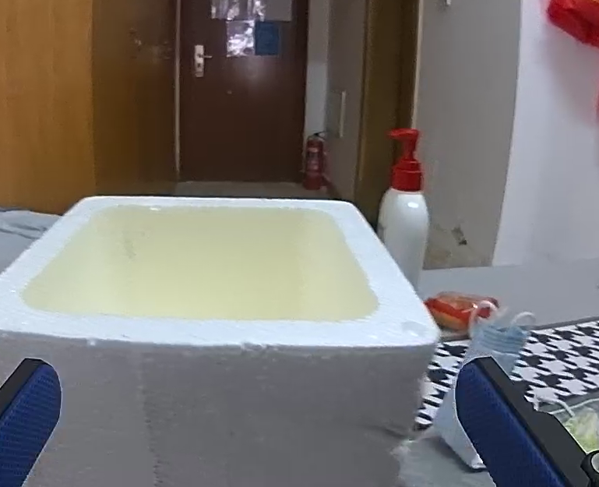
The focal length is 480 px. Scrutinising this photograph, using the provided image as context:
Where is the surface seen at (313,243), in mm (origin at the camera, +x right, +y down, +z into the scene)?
(9, 0, 302)

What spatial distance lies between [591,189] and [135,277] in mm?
1667

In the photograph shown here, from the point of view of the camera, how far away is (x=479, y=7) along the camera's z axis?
4.826 feet

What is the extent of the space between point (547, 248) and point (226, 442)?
164.3 cm

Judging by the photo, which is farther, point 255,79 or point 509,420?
point 255,79

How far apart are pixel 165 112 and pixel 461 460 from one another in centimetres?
300.5

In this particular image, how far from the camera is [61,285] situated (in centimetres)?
21.9

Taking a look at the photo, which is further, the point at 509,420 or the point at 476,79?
the point at 476,79

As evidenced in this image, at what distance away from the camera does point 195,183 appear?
3.788 metres

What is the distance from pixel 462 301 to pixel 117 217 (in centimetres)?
35.9

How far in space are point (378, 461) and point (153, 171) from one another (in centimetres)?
254.0

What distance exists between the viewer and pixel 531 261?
154.6cm

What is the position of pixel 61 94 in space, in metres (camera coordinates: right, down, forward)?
(-0.689, -0.431, 1.223)

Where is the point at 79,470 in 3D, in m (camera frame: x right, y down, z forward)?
(-0.088, 0.095, 0.167)

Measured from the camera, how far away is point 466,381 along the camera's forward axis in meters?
0.109

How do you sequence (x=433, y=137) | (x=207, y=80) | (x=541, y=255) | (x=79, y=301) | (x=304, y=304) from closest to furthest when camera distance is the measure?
(x=79, y=301) < (x=304, y=304) < (x=541, y=255) < (x=433, y=137) < (x=207, y=80)

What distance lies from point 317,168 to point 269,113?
60.0 centimetres

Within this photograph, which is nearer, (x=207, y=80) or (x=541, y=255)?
(x=541, y=255)

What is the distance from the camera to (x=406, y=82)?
2345 mm

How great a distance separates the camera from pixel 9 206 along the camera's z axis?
131.7 centimetres

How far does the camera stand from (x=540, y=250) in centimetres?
153.5

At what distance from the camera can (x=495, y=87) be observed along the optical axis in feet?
4.744

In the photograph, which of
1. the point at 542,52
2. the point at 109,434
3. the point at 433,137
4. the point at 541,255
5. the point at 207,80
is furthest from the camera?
the point at 207,80
